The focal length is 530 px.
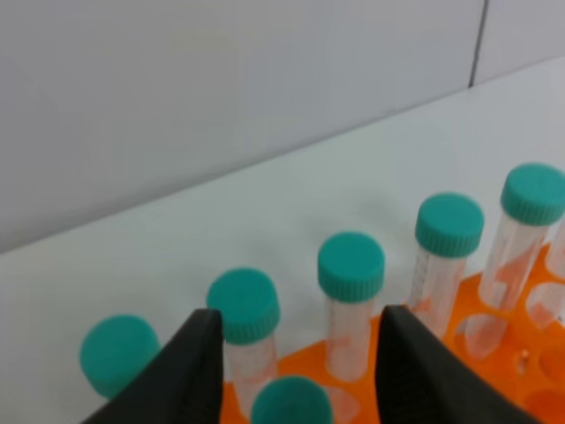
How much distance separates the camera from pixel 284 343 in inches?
11.28

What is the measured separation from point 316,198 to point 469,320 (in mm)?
155

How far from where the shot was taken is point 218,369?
9.8 centimetres

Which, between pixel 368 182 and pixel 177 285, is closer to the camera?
pixel 177 285

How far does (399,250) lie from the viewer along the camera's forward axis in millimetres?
330

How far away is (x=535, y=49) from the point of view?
0.475 m

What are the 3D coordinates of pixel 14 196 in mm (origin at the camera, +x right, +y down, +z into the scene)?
(-170, -11, 336)

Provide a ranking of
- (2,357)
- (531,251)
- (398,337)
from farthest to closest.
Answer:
(2,357)
(531,251)
(398,337)

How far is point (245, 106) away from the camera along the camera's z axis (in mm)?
372

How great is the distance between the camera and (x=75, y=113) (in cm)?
31.8

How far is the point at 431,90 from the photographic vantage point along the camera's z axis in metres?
0.448

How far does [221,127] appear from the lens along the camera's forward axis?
0.374m

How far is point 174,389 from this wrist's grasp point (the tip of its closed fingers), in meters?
0.047

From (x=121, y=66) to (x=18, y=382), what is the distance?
0.180m

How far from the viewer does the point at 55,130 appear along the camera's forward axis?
0.320 metres

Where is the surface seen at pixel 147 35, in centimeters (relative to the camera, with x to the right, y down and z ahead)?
(-8.0, -10.2, 30.8)

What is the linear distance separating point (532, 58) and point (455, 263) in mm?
376

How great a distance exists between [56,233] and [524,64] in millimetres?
413

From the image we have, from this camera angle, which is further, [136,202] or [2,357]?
[136,202]

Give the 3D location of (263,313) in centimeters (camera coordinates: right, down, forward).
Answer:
(-0.7, 2.9, 15.9)

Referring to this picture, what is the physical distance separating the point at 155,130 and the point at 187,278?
101 mm

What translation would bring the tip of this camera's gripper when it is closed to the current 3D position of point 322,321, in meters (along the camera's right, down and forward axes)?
(0.015, 0.029, 0.173)

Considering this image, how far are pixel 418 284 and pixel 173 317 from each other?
0.507 ft

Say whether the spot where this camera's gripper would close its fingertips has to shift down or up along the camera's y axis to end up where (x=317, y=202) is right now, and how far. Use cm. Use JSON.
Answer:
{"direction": "up", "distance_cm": 3.8}

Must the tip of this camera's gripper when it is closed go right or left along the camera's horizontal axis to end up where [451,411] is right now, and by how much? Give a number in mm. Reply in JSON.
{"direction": "right", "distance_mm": 19}

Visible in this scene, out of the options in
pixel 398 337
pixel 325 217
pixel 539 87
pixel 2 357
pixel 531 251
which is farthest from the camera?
pixel 539 87

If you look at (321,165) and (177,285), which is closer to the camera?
(177,285)
